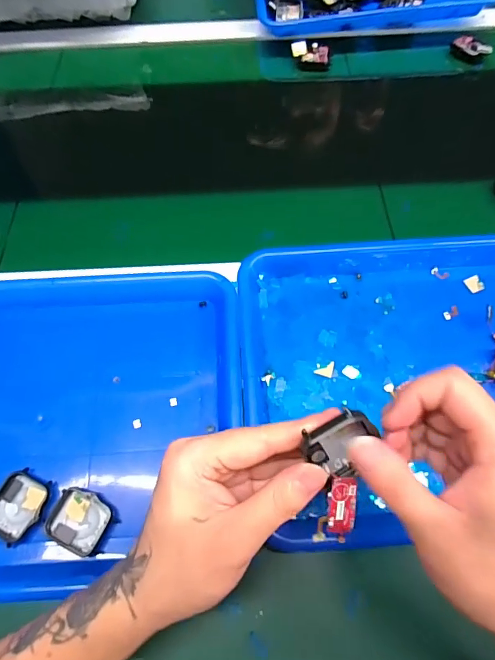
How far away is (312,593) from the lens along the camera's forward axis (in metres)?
0.294

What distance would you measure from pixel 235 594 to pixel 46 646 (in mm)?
125

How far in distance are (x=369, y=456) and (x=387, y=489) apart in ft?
0.055

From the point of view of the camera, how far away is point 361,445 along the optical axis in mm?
199

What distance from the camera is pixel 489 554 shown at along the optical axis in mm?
175

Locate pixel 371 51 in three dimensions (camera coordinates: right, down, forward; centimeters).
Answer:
(18.4, -41.3, 60.0)

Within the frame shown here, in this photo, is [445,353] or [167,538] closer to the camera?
[167,538]

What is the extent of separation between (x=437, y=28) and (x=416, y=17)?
0.034 m

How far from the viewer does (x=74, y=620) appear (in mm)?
209

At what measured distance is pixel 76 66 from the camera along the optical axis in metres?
0.648

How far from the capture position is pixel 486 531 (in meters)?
0.178

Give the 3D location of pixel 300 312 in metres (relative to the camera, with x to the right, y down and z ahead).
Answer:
(0.049, -0.017, 0.374)

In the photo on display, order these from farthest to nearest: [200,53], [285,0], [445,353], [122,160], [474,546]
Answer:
[122,160] > [200,53] > [285,0] > [445,353] > [474,546]

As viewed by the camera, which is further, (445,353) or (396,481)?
(445,353)

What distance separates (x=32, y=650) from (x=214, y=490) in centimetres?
12.5

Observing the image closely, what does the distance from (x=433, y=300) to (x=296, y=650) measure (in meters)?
0.303

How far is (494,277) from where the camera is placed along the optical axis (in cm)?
39.0

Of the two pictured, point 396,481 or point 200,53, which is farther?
point 200,53

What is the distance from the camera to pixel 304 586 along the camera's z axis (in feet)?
0.968

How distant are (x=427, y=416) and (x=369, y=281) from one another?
0.614ft

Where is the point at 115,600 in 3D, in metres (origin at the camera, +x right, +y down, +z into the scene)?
(-0.066, 0.136, 0.203)

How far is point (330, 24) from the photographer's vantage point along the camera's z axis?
550mm

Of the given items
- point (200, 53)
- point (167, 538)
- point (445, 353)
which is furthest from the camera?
point (200, 53)
